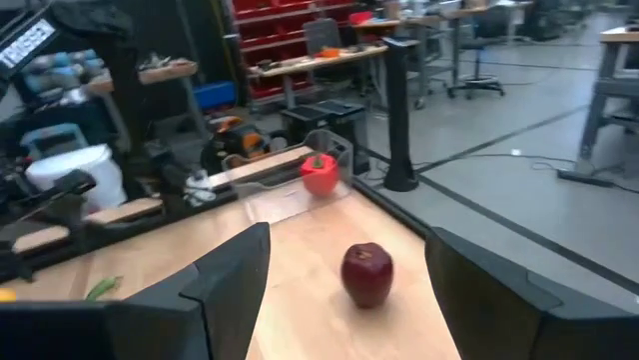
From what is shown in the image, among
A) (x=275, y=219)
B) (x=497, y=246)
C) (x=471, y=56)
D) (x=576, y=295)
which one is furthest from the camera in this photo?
(x=471, y=56)

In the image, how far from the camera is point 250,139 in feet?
7.476

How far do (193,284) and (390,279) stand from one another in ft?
1.249

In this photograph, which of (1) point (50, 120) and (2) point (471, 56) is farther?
(2) point (471, 56)

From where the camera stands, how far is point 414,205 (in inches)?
83.67

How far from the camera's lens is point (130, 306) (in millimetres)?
39

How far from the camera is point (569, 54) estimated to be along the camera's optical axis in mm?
4457

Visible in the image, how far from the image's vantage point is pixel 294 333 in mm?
419

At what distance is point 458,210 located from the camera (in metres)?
2.012

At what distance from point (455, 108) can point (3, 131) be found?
4007mm

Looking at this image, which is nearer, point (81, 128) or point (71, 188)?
point (71, 188)

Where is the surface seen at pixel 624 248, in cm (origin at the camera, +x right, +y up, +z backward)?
(145.1, -32.4, -155.2)

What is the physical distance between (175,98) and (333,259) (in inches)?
131.17

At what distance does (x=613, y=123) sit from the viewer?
2.256 meters

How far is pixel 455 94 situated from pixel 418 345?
4262 millimetres

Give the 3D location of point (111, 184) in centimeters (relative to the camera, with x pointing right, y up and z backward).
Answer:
(-142.5, -2.3, -217.5)

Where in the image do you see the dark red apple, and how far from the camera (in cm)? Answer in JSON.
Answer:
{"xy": [366, 274], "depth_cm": 40.0}

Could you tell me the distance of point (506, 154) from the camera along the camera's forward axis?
101.10 inches
